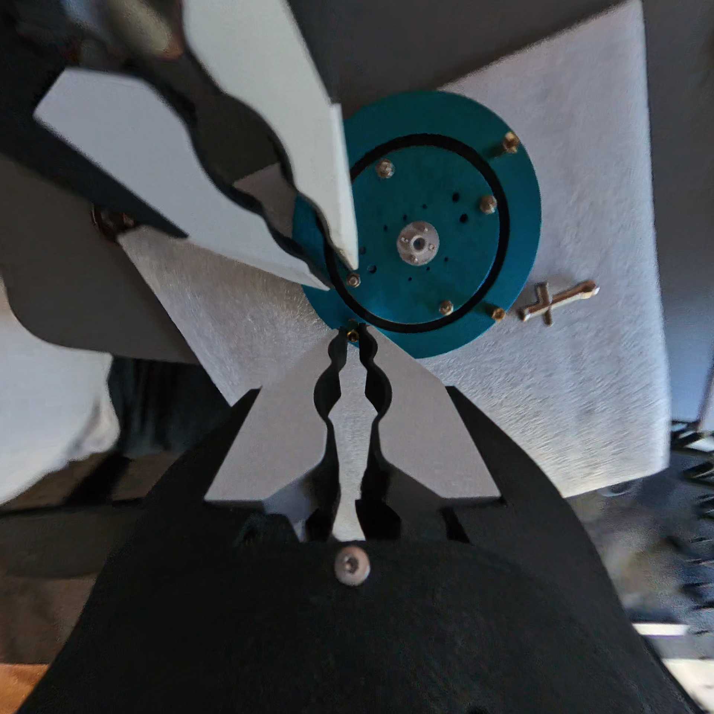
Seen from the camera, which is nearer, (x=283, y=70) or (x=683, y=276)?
(x=283, y=70)

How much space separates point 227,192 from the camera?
0.334 feet

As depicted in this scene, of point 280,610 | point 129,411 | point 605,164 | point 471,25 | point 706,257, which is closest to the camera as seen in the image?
point 280,610

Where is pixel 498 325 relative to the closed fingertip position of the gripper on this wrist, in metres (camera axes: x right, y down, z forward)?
(0.092, -0.007, 0.038)

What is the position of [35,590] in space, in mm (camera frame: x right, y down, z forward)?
(-1200, 873, 1119)

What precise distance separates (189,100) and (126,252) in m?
0.08

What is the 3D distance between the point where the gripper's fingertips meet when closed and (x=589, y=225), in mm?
154

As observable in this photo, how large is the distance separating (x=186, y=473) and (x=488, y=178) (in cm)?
16.5

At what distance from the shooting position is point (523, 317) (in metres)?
0.18

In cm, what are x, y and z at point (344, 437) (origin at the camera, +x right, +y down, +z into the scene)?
(-0.9, 5.6, 20.8)

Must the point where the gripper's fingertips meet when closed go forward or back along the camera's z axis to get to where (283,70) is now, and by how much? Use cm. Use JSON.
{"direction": "back", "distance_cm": 7.1}

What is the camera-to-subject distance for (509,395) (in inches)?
8.21

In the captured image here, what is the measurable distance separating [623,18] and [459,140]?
11.0cm

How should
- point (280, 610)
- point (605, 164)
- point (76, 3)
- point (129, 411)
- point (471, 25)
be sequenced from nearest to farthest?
1. point (280, 610)
2. point (76, 3)
3. point (471, 25)
4. point (605, 164)
5. point (129, 411)

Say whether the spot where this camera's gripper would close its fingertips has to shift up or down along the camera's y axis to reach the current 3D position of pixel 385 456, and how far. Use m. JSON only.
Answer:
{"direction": "down", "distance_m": 0.037}

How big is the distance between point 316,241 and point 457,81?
107mm

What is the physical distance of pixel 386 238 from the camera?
0.15m

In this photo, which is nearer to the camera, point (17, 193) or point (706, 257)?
point (17, 193)

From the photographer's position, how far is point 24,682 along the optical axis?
1.29 meters

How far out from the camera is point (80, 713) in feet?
0.12

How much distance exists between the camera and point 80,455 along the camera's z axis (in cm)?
33.2

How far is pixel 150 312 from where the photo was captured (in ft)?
0.57

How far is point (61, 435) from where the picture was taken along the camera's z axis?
0.24 meters

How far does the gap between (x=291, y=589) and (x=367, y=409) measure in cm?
15.6

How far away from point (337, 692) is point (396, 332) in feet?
0.46

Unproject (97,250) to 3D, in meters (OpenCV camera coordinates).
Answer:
(-0.139, -0.057, 0.160)

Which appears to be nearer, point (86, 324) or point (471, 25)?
point (471, 25)
